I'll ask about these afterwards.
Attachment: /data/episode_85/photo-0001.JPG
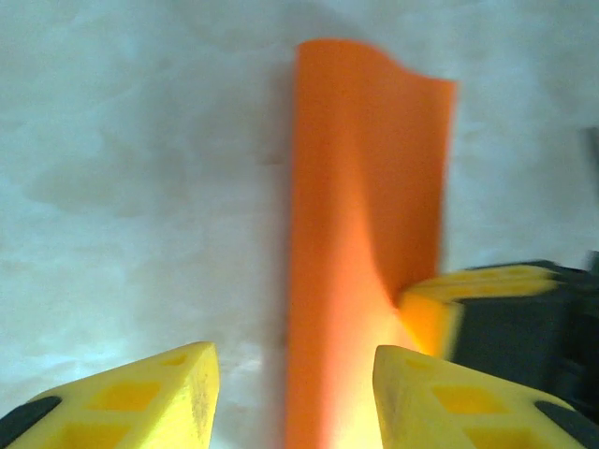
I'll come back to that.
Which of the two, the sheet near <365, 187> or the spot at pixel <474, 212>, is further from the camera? The spot at pixel <474, 212>
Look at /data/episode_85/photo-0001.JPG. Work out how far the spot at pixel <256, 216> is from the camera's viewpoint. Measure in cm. About 14.7 centimetres
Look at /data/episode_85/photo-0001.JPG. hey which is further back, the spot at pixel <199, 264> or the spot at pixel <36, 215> The spot at pixel <199, 264>
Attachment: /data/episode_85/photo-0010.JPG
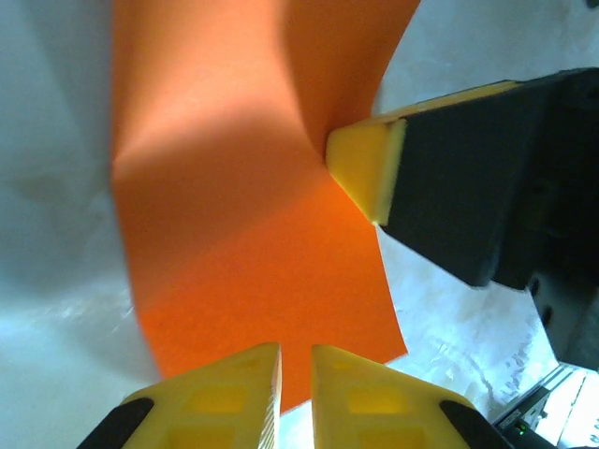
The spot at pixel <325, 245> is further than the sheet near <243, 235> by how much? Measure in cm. About 2.3 centimetres
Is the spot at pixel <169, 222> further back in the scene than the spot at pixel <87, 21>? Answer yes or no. Yes
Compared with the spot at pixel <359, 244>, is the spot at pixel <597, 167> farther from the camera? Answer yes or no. No
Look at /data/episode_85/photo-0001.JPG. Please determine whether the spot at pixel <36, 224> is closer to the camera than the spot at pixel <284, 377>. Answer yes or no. Yes
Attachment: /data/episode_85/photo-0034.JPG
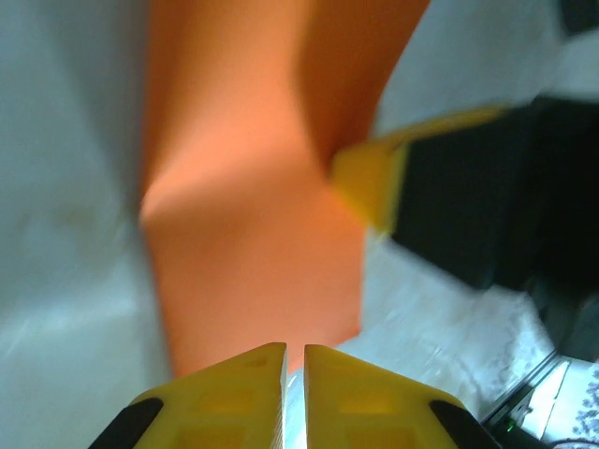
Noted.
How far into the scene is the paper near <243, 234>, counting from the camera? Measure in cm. About 13.1 centimetres
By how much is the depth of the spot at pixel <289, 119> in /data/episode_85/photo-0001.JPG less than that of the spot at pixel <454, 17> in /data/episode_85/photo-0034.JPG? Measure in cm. 2.4 centimetres
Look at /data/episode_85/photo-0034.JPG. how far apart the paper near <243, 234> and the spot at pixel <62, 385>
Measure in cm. About 7.1 centimetres
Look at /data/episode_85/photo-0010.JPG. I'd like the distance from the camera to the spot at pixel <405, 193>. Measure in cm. About 11.0 centimetres
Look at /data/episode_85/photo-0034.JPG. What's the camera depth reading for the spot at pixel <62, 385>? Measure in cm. About 10.6 centimetres
